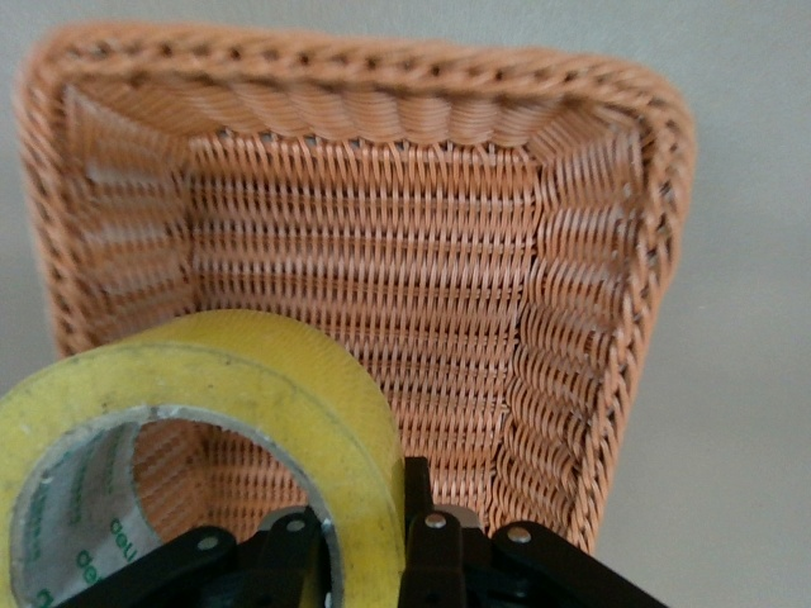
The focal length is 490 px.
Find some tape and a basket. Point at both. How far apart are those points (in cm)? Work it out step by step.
Tape: at (262, 376), depth ≈ 10.3 cm
Basket: at (463, 209), depth ≈ 23.0 cm
Difference across the image ≈ 8.2 cm
Depth difference = 23.0 − 10.3 = 12.7 cm
Distance = √(difference across the image² + depth difference²) = √(8.2² + 12.7²) = 15.1 cm
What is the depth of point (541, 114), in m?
0.183
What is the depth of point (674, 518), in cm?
30.1
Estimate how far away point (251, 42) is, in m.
0.161
